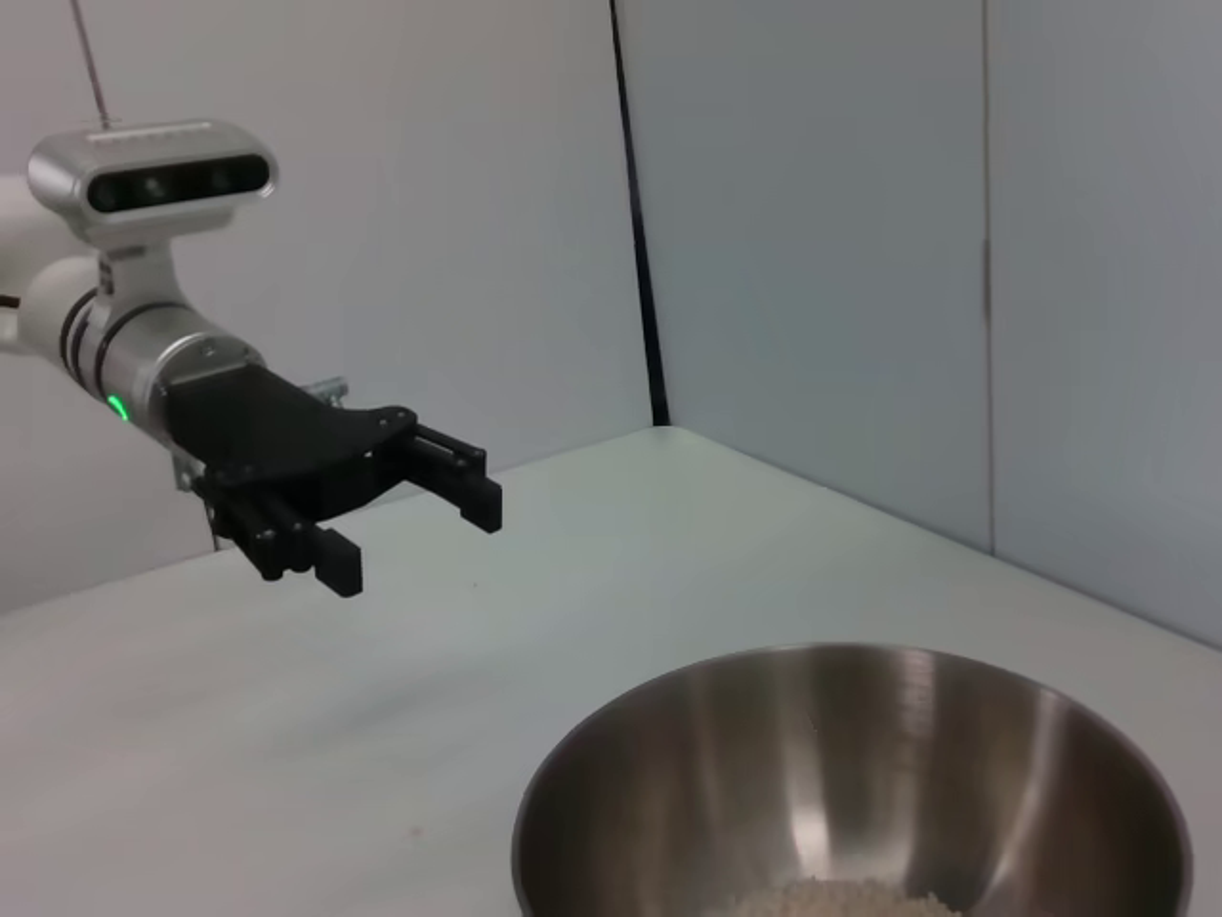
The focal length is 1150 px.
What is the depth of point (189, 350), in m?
0.500
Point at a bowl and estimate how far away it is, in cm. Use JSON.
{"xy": [841, 747], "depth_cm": 48.6}
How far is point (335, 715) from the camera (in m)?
0.657
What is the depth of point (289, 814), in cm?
57.3
